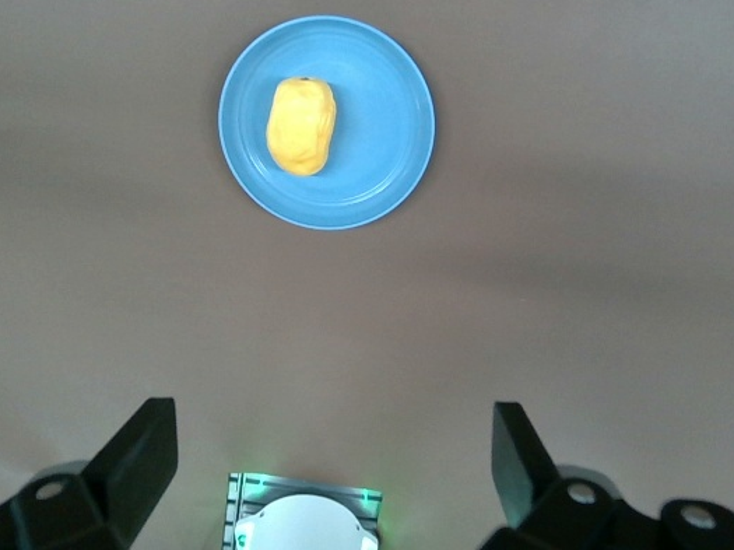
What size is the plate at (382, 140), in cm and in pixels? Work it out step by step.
Physical span: about 19.6 cm
Edge pixels: (220, 122), (434, 122)
Span in pixels = 434 - 220 = 214 px
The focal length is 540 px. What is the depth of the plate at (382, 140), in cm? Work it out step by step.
Depth = focal length * physical span / span in pixels = 540 * 19.6 / 214 = 49.5 cm
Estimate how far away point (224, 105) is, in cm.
48.8
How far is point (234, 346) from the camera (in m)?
0.606
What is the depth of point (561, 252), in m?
0.560
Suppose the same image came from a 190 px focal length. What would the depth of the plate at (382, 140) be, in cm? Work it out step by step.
Depth = focal length * physical span / span in pixels = 190 * 19.6 / 214 = 17.4 cm
